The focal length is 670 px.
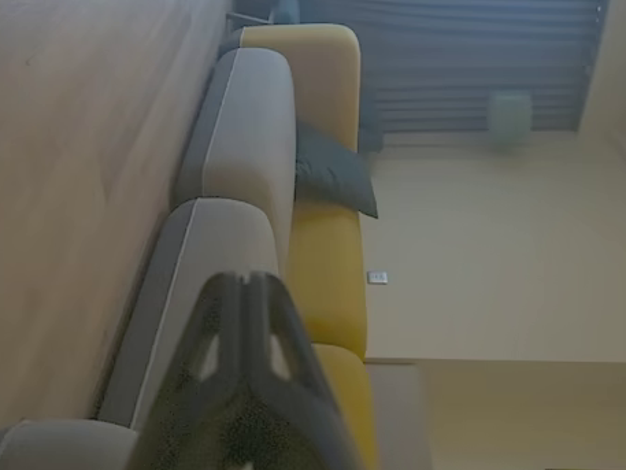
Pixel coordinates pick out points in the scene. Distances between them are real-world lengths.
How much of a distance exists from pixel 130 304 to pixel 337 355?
905 mm

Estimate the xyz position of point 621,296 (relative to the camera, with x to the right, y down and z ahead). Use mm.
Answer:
(1438, 288, 3274)

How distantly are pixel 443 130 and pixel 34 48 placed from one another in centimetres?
357.2

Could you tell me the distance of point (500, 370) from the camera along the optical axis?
2.941 meters

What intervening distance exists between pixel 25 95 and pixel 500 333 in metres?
2.415

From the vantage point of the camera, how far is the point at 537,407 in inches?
121.07

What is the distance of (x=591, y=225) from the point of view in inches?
146.77

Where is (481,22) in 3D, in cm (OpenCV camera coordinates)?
(98.8, -126.4, 402.3)

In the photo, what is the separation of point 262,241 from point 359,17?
8.171ft

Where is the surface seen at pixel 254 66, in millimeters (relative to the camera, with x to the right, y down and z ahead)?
(-261, -729, 2865)

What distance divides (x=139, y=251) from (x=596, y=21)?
3.381m

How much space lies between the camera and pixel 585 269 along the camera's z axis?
343.0cm

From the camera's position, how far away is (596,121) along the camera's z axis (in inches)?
176.75

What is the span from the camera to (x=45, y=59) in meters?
1.189

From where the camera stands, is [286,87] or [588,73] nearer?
[286,87]

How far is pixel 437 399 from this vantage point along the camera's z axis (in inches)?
119.26

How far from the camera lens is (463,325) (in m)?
3.057

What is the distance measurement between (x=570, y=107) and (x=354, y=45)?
1.848 m

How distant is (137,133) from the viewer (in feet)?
5.861
